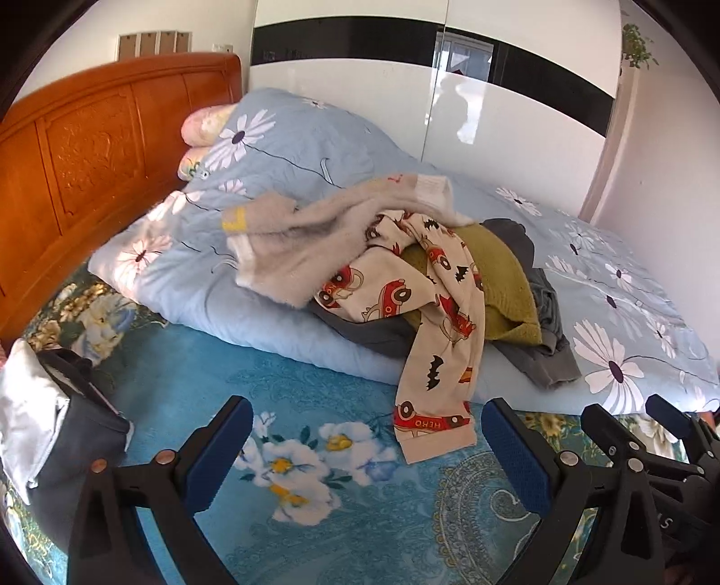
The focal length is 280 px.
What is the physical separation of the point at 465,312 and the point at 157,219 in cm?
73.0

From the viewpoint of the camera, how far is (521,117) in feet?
3.293

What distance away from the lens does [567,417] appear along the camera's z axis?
0.327 metres

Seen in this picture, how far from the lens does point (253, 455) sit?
0.954ft

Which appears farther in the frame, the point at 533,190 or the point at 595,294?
the point at 533,190

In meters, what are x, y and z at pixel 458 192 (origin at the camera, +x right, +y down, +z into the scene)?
(0.344, -0.440, 0.894)

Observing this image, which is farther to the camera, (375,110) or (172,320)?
(375,110)

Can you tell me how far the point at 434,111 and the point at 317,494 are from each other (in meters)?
1.584

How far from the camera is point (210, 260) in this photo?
1.433 ft

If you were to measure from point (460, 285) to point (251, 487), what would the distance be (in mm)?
369

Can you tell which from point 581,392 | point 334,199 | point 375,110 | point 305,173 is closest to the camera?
point 581,392

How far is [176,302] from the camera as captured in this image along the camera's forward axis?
376 millimetres

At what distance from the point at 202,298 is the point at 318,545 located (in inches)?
14.84

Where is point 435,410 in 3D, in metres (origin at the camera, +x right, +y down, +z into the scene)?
(0.095, 0.127, 0.339)

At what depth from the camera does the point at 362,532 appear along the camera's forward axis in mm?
236

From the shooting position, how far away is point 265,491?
260mm

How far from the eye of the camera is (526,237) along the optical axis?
0.468m

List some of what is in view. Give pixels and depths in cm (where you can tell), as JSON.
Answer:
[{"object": "olive knit", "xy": [504, 288], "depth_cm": 36.6}, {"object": "teal floral sheet", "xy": [315, 518], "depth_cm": 24.4}, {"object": "fuzzy beige garment", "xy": [306, 243]}, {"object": "orange wooden headboard", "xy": [90, 158]}, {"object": "light blue daisy quilt", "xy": [288, 149], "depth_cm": 67.7}]
